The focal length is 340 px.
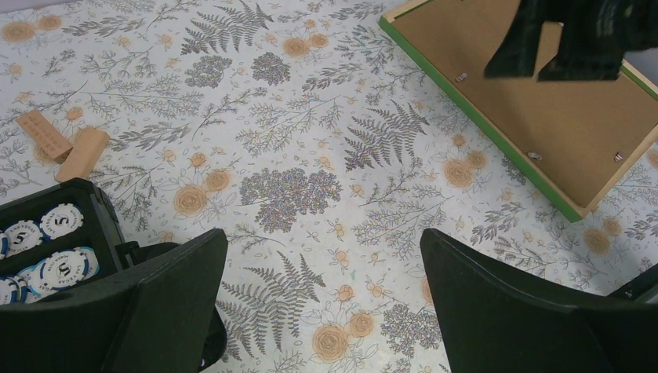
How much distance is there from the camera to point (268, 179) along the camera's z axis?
0.441 metres

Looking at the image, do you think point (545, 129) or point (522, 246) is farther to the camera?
point (545, 129)

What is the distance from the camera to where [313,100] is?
498 millimetres

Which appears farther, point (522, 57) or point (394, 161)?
point (394, 161)

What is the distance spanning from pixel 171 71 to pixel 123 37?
94 millimetres

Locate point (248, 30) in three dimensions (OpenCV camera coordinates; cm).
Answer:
(-12.8, -24.6, 53.2)

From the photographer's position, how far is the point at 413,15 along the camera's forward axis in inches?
22.66

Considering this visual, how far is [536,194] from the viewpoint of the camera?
49.3 cm

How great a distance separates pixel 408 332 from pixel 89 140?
17.79 inches

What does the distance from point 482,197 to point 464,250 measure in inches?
15.95

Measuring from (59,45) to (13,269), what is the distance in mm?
326

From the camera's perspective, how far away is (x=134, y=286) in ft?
0.263

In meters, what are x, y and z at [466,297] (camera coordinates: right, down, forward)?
(0.042, 0.034, 0.101)

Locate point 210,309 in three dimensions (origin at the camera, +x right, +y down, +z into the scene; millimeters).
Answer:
(-45, 46, 126)

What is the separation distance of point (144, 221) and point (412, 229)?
33.3 cm

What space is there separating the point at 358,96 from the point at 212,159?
0.763 feet

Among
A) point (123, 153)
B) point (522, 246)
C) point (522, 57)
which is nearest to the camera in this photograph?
point (522, 57)

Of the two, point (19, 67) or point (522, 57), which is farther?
point (19, 67)

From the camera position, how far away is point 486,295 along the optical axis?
89 millimetres

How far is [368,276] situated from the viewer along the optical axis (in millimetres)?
412

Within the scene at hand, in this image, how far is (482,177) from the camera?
0.490 meters

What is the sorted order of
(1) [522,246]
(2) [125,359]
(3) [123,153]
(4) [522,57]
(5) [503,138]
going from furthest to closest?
(5) [503,138] > (1) [522,246] > (3) [123,153] > (4) [522,57] > (2) [125,359]

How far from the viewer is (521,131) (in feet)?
1.663
